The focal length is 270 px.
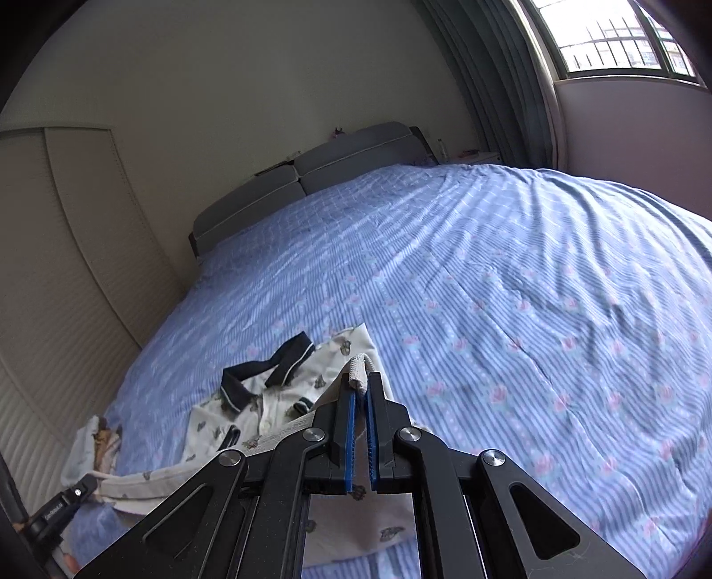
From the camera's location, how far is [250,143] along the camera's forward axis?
174.1cm

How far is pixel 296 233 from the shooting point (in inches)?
45.62

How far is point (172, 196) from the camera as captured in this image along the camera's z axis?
177.2 centimetres

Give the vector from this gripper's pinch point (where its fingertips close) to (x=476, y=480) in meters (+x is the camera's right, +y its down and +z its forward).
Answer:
(0.032, 0.013, -0.068)

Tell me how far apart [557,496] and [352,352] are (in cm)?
28.8

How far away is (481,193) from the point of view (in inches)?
27.85

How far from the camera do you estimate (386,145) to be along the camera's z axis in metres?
1.664

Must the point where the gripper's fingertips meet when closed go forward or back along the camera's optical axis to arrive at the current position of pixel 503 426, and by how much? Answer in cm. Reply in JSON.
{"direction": "forward", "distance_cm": 8.1}

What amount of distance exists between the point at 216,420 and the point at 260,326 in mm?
215

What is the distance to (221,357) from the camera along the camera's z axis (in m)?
0.477

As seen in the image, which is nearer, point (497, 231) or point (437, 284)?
point (437, 284)

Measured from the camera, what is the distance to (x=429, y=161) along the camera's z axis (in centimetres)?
169.1

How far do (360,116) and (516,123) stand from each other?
1.198 m

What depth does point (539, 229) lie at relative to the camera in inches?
16.20

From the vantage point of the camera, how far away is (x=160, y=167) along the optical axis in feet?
5.356

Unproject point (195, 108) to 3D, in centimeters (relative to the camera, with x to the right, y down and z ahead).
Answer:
(-135.0, -162.9, 149.1)

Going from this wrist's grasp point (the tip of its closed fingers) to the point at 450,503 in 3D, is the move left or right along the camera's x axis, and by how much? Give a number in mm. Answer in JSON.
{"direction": "right", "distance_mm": 20}

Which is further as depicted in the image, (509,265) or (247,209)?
(247,209)

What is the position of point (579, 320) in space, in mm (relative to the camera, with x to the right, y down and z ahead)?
(259, 17, 246)

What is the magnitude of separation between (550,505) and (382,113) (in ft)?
7.775

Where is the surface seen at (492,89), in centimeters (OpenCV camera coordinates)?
(94.2, -154.0, 131.2)

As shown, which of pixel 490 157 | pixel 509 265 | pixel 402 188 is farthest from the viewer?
pixel 490 157

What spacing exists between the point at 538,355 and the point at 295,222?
1.294 meters

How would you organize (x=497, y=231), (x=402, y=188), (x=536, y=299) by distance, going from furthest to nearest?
(x=402, y=188) > (x=497, y=231) > (x=536, y=299)

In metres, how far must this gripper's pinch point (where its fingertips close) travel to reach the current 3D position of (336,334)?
0.284

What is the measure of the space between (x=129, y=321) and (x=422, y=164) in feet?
7.418

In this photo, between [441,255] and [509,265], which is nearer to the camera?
[509,265]
